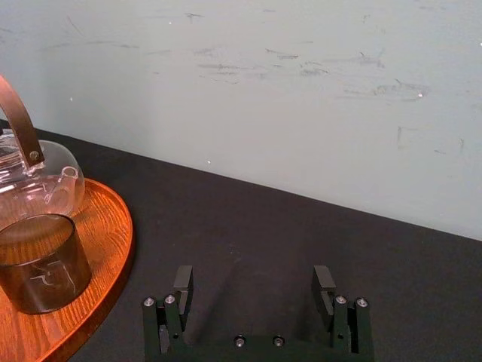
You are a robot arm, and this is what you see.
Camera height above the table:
231 mm
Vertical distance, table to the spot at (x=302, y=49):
187 mm
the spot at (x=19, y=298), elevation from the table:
25 mm
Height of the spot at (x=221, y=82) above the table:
140 mm
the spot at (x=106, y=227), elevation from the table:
0 mm
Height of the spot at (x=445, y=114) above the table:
136 mm
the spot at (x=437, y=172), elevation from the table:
70 mm
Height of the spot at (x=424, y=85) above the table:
162 mm
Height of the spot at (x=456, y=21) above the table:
221 mm
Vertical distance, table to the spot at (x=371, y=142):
92 mm
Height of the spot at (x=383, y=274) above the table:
0 mm
